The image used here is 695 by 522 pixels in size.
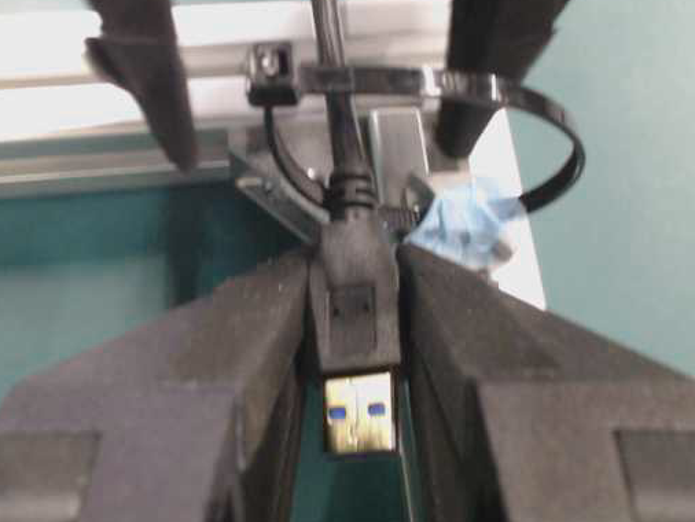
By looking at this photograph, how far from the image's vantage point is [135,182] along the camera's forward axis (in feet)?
0.65

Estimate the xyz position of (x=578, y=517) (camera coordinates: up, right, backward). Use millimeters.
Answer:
(-19, 17, -66)

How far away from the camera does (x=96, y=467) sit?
7.0 centimetres

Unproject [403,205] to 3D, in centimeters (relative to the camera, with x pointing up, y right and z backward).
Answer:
(1.1, 1.1, -17.3)

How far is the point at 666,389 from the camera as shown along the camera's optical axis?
0.266ft

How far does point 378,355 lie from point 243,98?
0.08 metres

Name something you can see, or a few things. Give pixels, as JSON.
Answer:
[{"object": "wire", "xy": [361, 307]}]

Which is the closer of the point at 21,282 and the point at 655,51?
the point at 21,282

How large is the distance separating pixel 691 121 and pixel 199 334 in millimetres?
165

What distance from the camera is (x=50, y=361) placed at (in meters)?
0.19

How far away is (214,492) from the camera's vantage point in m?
0.07

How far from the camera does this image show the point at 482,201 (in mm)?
168

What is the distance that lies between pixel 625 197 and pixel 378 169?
0.07 meters

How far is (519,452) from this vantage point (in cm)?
7.3

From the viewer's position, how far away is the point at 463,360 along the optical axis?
0.295 ft

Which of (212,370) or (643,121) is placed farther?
(643,121)

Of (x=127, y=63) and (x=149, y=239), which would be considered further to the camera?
(x=149, y=239)

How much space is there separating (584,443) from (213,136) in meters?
0.13
